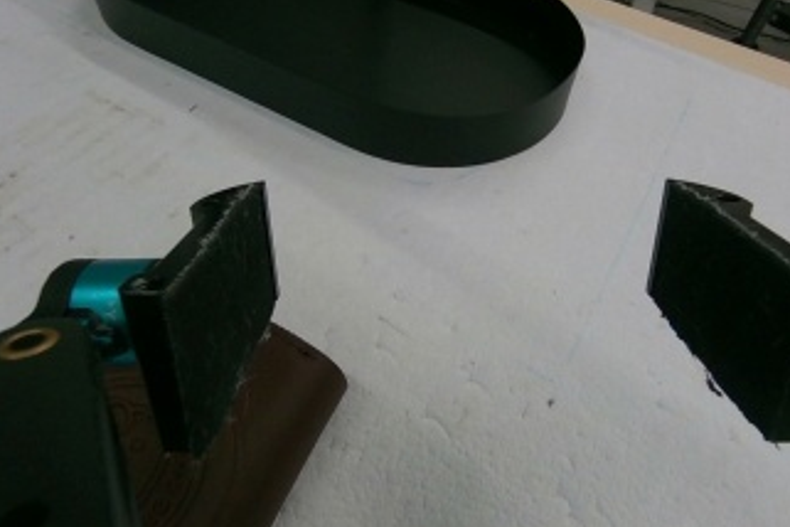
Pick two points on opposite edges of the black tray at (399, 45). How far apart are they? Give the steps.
Real span ≈ 21.6 cm
Opposite edges: (166, 56), (579, 56)
Span in the image = 579 - 166 = 413 px
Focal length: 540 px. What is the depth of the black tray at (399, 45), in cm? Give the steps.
Depth = focal length · real span / span in the image = 540 · 21.6 / 413 = 28.2 cm
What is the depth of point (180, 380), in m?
0.074
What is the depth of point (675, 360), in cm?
19.1
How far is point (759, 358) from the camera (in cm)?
8.1
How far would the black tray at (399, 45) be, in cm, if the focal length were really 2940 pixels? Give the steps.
Depth = focal length · real span / span in the image = 2940 · 21.6 / 413 = 153.8 cm
